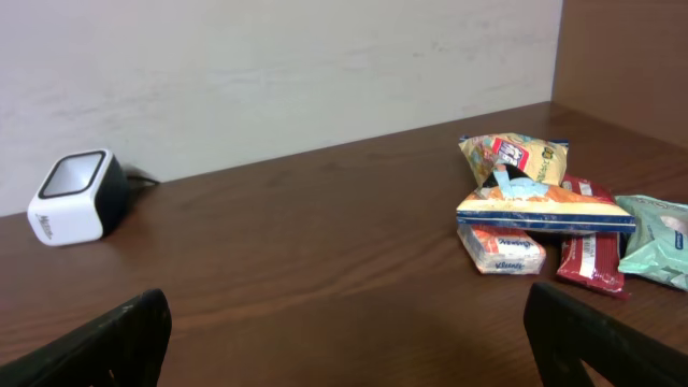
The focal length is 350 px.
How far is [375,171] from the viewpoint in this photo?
20.72 inches

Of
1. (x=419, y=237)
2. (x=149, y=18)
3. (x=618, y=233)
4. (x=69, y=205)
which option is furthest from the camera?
(x=149, y=18)

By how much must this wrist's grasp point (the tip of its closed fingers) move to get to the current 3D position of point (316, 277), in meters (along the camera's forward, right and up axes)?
(0.255, -0.024, -0.051)

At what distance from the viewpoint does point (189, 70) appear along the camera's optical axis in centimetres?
52.1

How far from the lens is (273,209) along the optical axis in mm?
475

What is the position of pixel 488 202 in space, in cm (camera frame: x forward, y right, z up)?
(30.4, 12.9, -0.9)

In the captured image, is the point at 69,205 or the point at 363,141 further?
the point at 363,141

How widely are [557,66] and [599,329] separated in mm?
713

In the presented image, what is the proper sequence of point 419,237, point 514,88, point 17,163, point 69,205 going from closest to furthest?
point 419,237, point 69,205, point 17,163, point 514,88

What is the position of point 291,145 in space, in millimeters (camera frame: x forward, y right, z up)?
(613, -86, 81)

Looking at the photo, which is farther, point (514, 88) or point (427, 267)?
point (514, 88)

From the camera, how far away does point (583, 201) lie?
11.37 inches

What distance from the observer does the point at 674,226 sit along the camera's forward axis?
0.29m

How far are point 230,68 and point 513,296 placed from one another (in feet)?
1.58

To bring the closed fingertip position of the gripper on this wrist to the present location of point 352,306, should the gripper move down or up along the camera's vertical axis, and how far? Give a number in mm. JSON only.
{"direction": "down", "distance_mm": 68}

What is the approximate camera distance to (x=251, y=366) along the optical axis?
0.27m

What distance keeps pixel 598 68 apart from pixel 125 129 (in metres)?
0.76

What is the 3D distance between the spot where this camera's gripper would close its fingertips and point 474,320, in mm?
227

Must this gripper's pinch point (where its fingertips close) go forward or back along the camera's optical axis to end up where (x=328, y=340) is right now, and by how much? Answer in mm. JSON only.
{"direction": "forward", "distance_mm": 190}

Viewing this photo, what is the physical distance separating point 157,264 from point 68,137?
29.0 centimetres

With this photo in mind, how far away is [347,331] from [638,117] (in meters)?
0.54

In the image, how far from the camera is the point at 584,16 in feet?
1.83

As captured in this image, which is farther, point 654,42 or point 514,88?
point 514,88

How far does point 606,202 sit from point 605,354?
283mm

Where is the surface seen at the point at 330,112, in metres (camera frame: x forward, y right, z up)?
(0.600, -0.018, 0.137)

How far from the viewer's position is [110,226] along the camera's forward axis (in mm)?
479

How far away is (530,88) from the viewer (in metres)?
0.66
